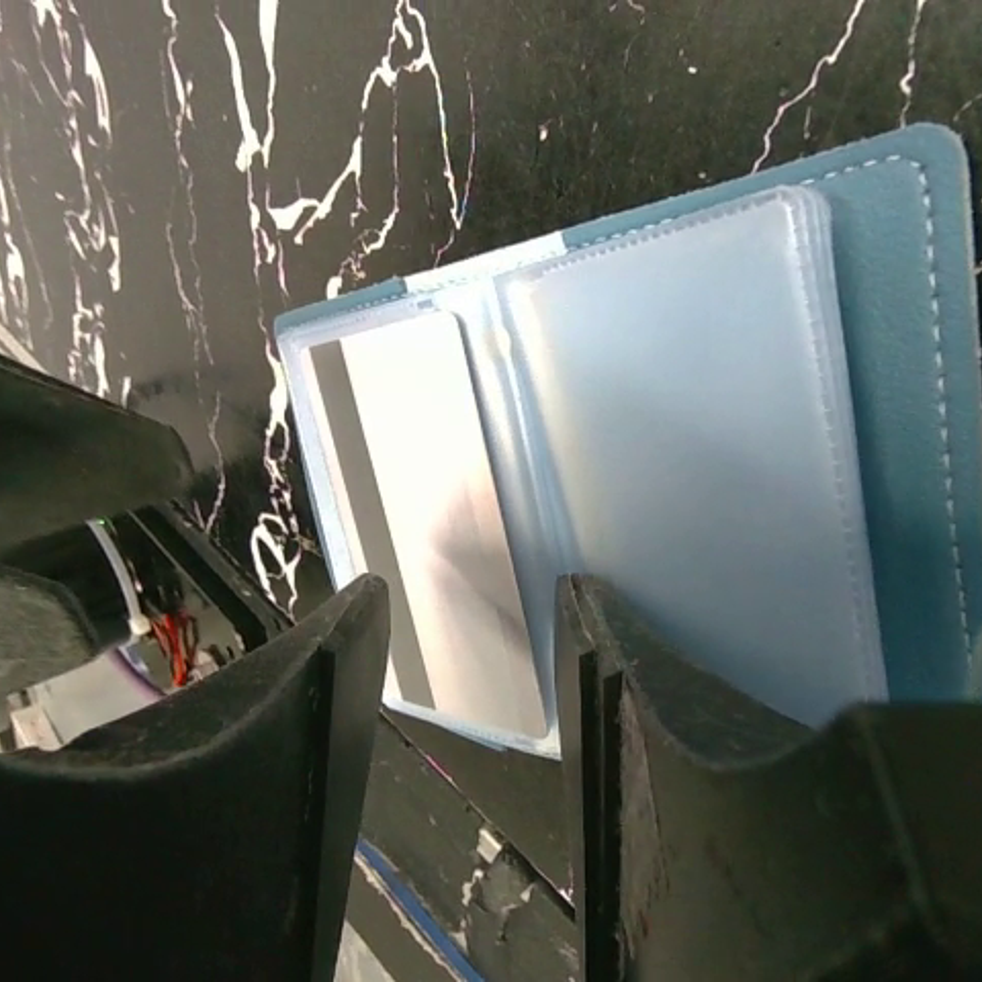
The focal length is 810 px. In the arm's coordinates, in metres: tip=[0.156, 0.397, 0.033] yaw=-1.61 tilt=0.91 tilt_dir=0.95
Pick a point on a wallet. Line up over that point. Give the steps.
Wallet: at (702, 399)
Going straight down, the gripper lands at: (501, 574)
Gap right in the image ≈ 0.039 m
Gap up in the image ≈ 0.045 m
Image right, in the arm's axes = (cos(yaw), sin(yaw)) = (cos(-1.61), sin(-1.61)) = (-0.039, -0.999)
Image up, in the arm's axes = (-sin(yaw), cos(yaw)) = (0.999, -0.039)
Move = gap right × image right + gap up × image up = 0.039 × (-0.039, -0.999) + 0.045 × (0.999, -0.039) = (0.043, -0.041) m
Goal = tip + move = (0.156, 0.397) + (0.043, -0.041) = (0.199, 0.356) m
Length of the move = √(0.043² + (-0.041)²) = 0.059 m
Already lined up (within 0.02 m)? 0.059 ≥ 0.02, so no
